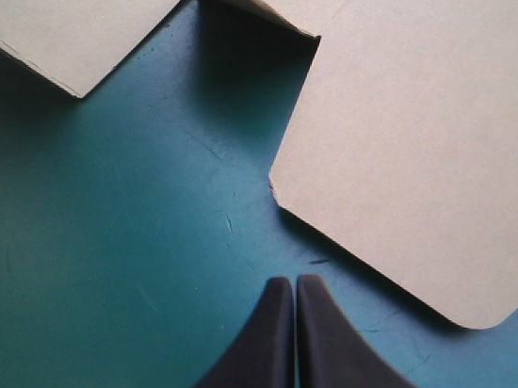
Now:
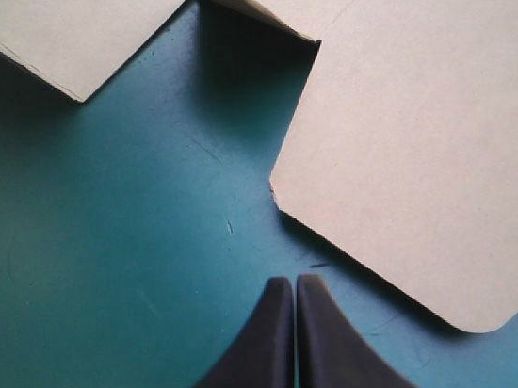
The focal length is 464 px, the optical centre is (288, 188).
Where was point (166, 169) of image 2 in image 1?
[165, 166]
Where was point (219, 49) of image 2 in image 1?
[218, 45]
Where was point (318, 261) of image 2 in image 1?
[318, 257]
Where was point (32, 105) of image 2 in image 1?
[30, 101]
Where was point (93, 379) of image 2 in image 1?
[92, 376]
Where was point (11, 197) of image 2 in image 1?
[10, 193]
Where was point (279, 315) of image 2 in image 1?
on the gripper
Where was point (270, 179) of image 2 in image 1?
[270, 175]
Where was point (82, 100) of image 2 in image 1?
[81, 96]
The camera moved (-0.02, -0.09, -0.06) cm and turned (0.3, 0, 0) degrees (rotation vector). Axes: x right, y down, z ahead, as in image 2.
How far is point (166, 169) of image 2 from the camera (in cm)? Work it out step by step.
Same point in image 1: (165, 166)
Lens distortion: small
Without the rotation = (165, 166) rotated by (-0.3, 0, 0) degrees = (165, 168)
Parallax in x = 165 − 166 = -1 px, too small to triangulate
Depth by eye ≈ 25.8 cm
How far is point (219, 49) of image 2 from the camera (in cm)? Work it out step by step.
Same point in image 1: (218, 45)
Lens distortion: small
Without the rotation = (218, 45) rotated by (-0.3, 0, 0) degrees = (218, 48)
Parallax in x = 218 − 219 = -1 px, too small to triangulate
Depth by eye ≈ 29.0 cm
